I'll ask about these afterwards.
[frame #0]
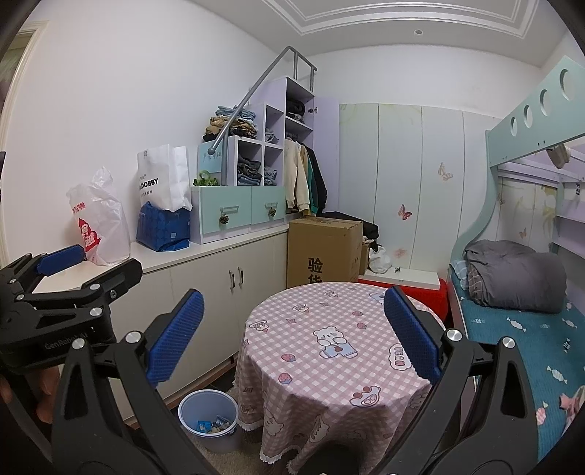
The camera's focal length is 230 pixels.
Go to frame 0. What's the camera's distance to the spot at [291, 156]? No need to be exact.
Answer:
About 166 cm from the camera.
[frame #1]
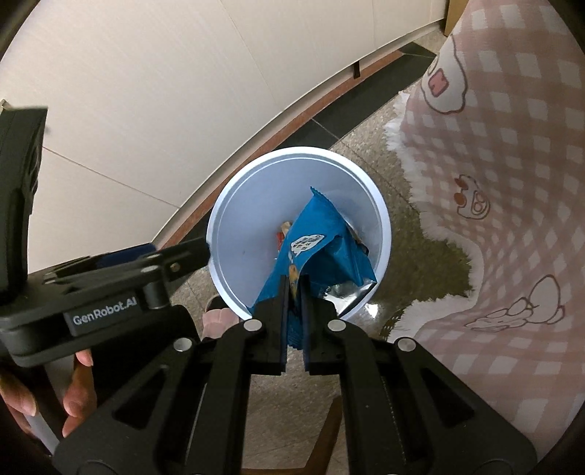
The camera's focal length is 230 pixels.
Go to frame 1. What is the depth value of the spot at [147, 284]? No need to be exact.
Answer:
Roughly 7 cm.
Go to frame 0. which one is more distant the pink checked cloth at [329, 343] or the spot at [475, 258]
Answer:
My answer is the spot at [475, 258].
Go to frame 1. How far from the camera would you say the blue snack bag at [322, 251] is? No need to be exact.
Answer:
11 cm from the camera.
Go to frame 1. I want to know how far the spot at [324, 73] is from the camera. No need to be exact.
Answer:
51 cm, roughly.
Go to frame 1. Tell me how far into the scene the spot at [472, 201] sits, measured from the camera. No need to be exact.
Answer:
I'd estimate 17 cm.
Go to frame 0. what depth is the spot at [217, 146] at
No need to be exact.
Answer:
Around 113 cm.
